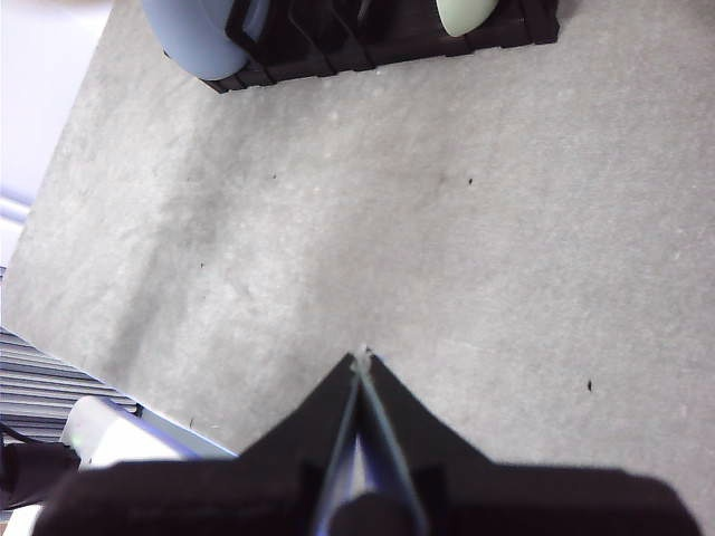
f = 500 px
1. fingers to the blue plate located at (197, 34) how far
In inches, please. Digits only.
17.5
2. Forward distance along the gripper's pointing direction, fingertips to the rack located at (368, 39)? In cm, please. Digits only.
39.4
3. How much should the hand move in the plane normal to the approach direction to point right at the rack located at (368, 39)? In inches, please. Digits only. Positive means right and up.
[0.1, 3.9]
